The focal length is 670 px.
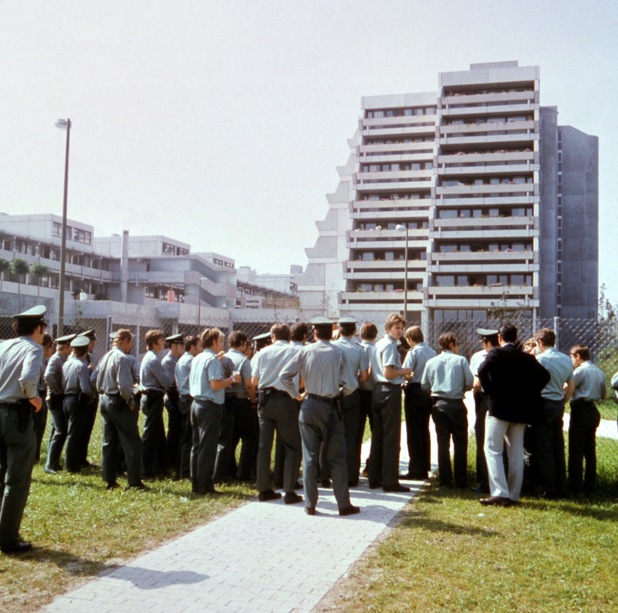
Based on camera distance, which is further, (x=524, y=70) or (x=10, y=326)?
(x=524, y=70)

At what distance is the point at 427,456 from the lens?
347 inches

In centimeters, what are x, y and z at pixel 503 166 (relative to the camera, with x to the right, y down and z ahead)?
(2183, -1569, 7522)

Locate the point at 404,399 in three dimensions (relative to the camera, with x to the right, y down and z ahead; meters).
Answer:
(1.25, 1.21, 8.72)

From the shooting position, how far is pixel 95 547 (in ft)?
18.9

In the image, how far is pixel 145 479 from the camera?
8.89 metres

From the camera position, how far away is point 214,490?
7942 mm

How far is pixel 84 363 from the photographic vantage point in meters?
9.15

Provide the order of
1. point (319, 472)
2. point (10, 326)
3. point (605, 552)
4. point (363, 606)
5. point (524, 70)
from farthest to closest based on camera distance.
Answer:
point (524, 70) > point (10, 326) > point (319, 472) > point (605, 552) > point (363, 606)

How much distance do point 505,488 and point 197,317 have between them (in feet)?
214

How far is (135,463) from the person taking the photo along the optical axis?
8.02m

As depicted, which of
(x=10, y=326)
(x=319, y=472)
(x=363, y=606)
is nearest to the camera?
(x=363, y=606)

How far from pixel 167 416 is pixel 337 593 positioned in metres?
10.9

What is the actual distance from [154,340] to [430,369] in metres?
3.61

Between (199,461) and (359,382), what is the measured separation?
7.31 ft

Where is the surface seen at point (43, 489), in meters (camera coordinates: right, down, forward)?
(-3.21, 2.21, 8.04)

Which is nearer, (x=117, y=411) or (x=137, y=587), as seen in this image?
(x=137, y=587)

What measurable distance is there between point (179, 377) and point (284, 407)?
2219 millimetres

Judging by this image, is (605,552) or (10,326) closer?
(605,552)

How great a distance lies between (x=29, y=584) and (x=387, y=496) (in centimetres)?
433

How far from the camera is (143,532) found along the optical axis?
20.4ft

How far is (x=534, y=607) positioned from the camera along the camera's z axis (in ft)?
14.8

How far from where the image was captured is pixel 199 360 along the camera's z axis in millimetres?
7830
